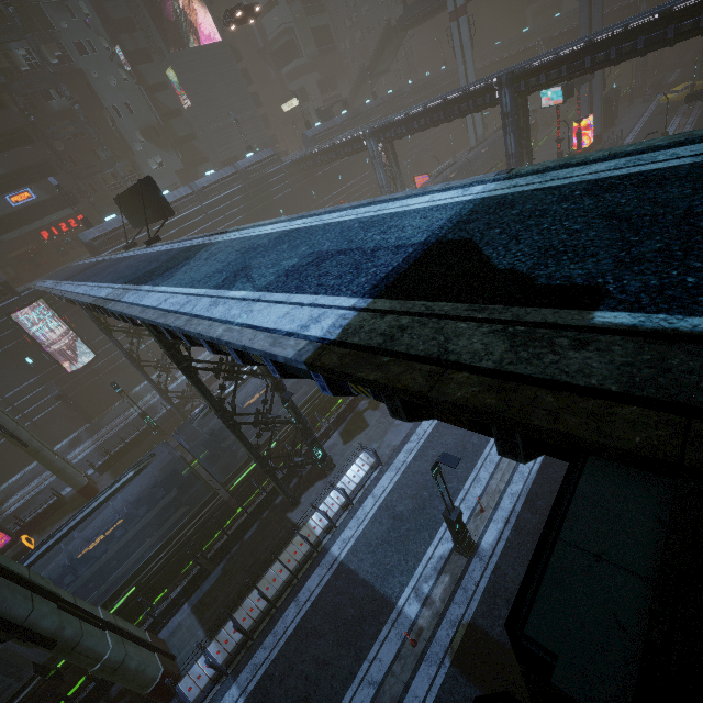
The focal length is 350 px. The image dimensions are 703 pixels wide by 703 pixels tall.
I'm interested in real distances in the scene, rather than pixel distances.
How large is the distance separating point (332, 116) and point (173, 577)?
5659 cm

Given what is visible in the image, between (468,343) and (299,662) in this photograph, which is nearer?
(468,343)

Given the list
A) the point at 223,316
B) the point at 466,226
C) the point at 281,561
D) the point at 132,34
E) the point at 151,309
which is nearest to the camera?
the point at 466,226

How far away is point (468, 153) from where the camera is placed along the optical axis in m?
42.5

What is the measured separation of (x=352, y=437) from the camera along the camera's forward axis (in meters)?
19.3

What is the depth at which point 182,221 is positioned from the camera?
3641cm

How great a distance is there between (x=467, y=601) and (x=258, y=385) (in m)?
14.3

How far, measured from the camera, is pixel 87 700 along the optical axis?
1298cm

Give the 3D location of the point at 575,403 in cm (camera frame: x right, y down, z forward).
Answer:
(120, 28, 188)

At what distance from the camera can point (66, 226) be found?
39438 mm

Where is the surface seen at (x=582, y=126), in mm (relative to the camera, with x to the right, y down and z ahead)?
(28204, -27400, 42875)

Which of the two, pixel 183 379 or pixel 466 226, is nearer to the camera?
pixel 466 226

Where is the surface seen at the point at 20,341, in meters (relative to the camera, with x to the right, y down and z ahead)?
(-27.37, -0.86, 29.05)

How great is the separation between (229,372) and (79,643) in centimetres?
890

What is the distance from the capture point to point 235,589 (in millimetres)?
14805

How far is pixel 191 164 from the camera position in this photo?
163ft

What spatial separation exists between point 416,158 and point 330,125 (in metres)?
18.7

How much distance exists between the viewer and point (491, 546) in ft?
41.2

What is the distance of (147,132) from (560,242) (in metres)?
55.4

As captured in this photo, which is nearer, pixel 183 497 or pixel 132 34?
pixel 183 497

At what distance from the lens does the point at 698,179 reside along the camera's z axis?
3326 mm

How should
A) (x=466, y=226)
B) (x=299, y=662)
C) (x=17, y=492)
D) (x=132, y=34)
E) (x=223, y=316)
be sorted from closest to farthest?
(x=466, y=226), (x=223, y=316), (x=299, y=662), (x=17, y=492), (x=132, y=34)

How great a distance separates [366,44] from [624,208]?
317 feet
